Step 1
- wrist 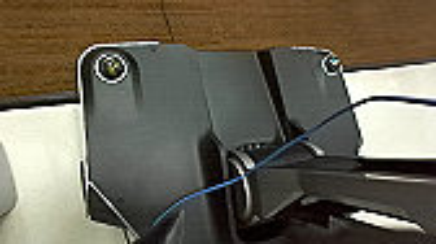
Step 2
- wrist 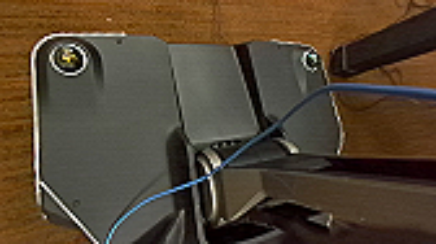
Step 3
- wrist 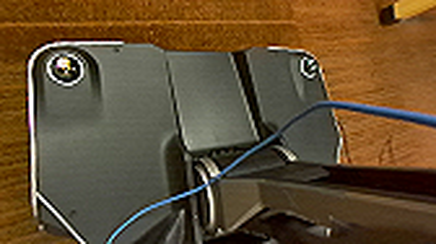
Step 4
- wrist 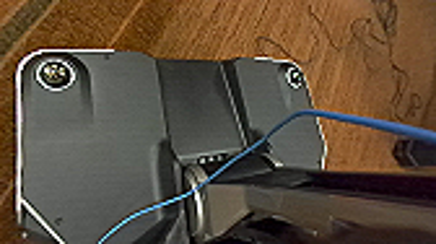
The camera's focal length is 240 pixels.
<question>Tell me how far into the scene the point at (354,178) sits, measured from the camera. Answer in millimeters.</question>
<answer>221</answer>
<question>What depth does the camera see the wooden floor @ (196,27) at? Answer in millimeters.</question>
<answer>823</answer>
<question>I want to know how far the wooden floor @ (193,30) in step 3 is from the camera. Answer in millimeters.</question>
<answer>766</answer>
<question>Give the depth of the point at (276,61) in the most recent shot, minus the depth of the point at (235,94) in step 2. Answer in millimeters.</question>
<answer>91</answer>
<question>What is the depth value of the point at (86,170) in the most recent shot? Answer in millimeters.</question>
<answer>379</answer>
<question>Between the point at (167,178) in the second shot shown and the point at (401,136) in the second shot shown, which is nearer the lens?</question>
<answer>point at (167,178) in the second shot shown</answer>
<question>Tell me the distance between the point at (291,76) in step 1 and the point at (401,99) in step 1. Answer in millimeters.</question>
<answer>405</answer>
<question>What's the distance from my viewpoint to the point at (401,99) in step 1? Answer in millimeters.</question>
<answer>189</answer>
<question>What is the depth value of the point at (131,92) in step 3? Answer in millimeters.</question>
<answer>424</answer>
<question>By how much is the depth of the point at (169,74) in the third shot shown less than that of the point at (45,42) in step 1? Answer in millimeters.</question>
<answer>142</answer>
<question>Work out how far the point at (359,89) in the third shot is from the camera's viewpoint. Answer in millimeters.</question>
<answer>1006</answer>
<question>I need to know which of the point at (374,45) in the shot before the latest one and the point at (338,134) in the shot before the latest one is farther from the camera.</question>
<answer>point at (374,45) in the shot before the latest one</answer>
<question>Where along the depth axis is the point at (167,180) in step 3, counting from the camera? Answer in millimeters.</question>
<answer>402</answer>
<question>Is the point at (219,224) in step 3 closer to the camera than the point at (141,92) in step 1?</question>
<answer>Yes</answer>
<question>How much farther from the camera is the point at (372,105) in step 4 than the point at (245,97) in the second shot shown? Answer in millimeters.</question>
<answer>652</answer>
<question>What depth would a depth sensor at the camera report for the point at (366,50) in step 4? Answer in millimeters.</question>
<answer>1249</answer>
